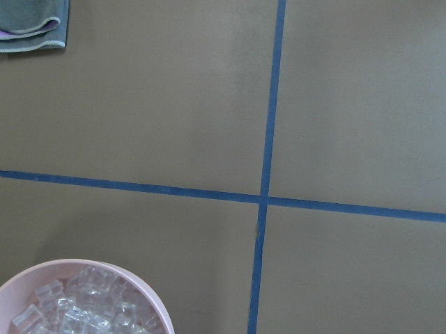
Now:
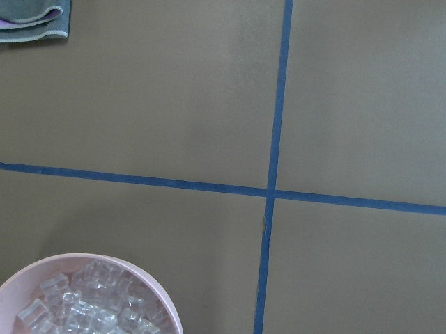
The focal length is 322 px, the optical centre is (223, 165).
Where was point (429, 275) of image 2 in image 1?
[421, 280]
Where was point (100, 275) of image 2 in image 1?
[94, 281]
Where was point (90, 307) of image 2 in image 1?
[84, 313]
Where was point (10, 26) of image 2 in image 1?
[9, 36]
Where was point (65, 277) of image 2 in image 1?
[60, 283]
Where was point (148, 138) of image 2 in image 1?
[143, 146]
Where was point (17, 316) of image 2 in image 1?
[11, 322]
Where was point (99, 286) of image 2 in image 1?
[93, 292]
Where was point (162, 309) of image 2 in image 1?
[154, 315]
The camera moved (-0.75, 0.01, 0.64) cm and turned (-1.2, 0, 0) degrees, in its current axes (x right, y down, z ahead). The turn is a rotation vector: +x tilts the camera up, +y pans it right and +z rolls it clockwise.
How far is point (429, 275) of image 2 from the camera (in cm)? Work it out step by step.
Same point in image 1: (421, 280)
Lens distortion: small
Without the rotation = (421, 280) rotated by (1.2, 0, 0) degrees = (420, 272)
Shift in x = 420 − 429 = -9 px, too small to triangulate
Estimated depth ≈ 36.6 cm
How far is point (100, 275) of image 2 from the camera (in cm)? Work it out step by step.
Same point in image 1: (94, 281)
Lens distortion: small
Without the rotation = (94, 281) rotated by (1.2, 0, 0) degrees = (95, 273)
Shift in x = 95 − 100 = -5 px, too small to triangulate
Estimated depth ≈ 32.8 cm
